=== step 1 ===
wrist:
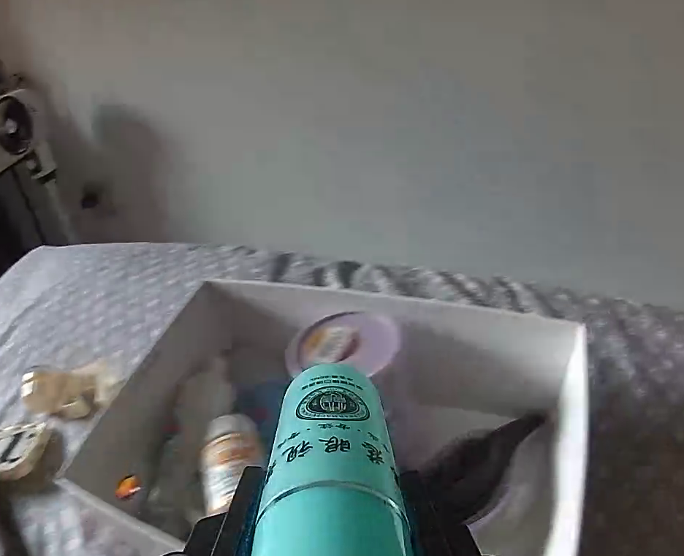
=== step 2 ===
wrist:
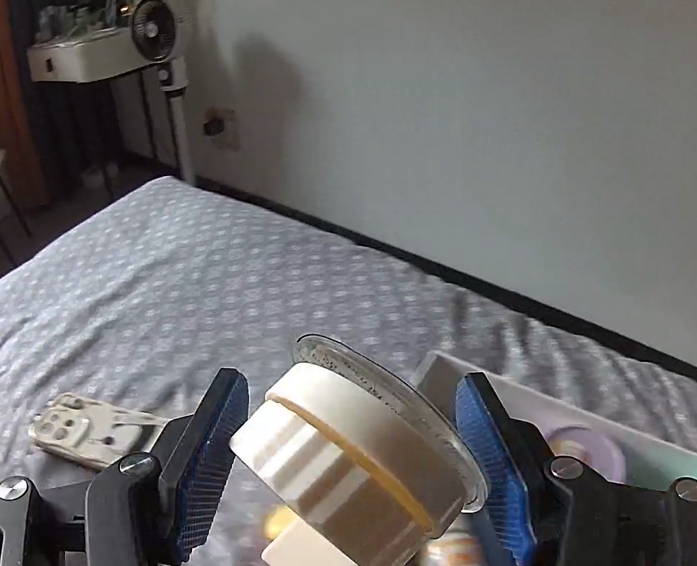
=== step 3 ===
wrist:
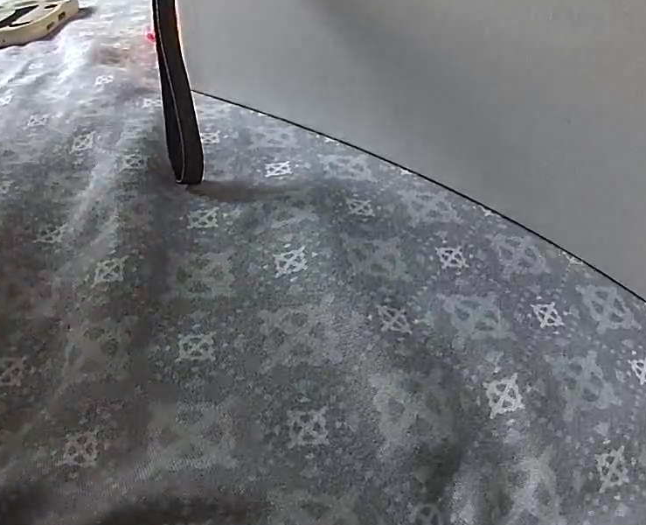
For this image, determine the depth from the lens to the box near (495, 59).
around 0.161 m

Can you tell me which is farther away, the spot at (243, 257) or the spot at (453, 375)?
the spot at (243, 257)

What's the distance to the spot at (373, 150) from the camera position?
around 0.210 m

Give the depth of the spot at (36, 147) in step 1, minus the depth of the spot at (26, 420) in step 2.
0.789 m

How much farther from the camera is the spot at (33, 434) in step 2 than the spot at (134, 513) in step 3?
0.257 m

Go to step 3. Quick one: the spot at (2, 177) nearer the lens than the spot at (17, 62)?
yes

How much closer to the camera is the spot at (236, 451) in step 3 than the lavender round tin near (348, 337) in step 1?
0.176 m

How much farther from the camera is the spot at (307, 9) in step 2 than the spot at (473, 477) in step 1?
0.767 m

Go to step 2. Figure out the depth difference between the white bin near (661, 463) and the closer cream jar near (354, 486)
around 0.186 m

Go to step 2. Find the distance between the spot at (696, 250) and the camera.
around 0.774 m

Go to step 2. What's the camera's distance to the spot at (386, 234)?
around 1.295 m

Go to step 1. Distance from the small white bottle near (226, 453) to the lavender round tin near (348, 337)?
around 0.105 m

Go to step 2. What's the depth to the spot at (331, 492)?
around 0.076 m

